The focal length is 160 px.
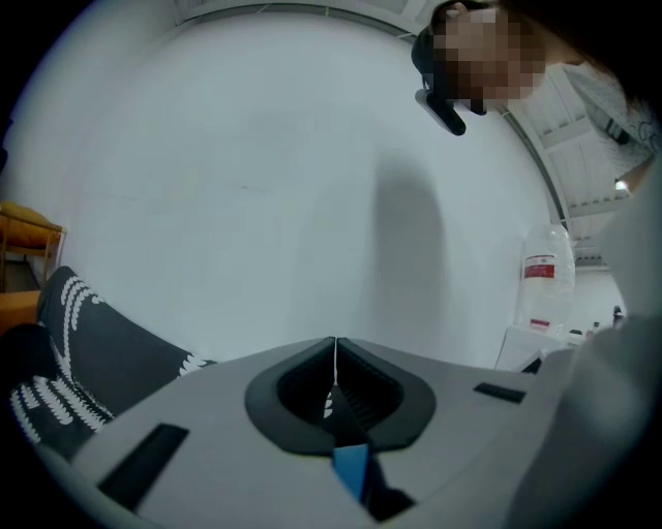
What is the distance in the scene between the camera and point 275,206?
0.293 m

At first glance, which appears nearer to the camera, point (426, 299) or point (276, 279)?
point (276, 279)

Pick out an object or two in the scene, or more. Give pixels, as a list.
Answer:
- bottle (545,274)

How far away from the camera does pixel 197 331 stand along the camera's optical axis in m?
0.246

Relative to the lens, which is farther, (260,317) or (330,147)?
(330,147)

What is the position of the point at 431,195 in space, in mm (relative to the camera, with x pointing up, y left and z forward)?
(192, -274, 373)

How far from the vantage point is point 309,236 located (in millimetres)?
306

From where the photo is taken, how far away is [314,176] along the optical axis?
12.24 inches

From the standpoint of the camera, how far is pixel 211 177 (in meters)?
0.263

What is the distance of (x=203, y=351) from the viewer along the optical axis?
24.6 centimetres

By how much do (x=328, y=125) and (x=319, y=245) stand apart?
316mm

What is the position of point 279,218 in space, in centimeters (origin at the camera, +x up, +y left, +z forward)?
(9.2, 10.7, 29.5)

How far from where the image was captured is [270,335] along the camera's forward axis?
282mm

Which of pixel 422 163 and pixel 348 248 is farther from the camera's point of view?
pixel 422 163

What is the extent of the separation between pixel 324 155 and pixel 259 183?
0.523 ft

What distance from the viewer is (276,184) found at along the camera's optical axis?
0.294 m

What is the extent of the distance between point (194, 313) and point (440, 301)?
58.4cm

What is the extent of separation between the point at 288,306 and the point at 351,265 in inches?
6.00
